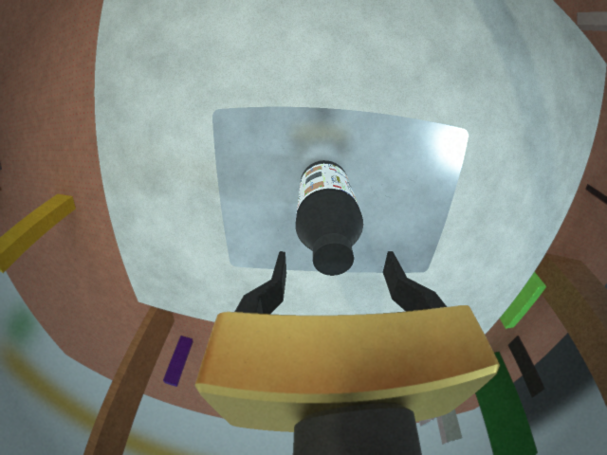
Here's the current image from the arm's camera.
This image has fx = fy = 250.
> Depth-wise, the spot at (x=504, y=254) or the bottle seen at (x=328, y=217): which comes first?
bottle seen at (x=328, y=217)
> Under 40 cm from the camera, the spot at (x=557, y=282)?
no
> nearer the camera? the spot at (x=392, y=118) or the spot at (x=211, y=318)
spot at (x=392, y=118)
> Are the camera and the spot at (x=322, y=90) separated by more than 10 cm?
yes
> Estimate the camera's range to the spot at (x=127, y=65). Answer in cm. Number only.
21.8
> Kindly provide the distance between the spot at (x=392, y=118) and the bottle seen at (x=328, y=217). Answer in cm. Number only.
16.4
> how far between the spot at (x=557, y=282) and the spot at (x=211, y=318)
Answer in cm. Number only.
202.9
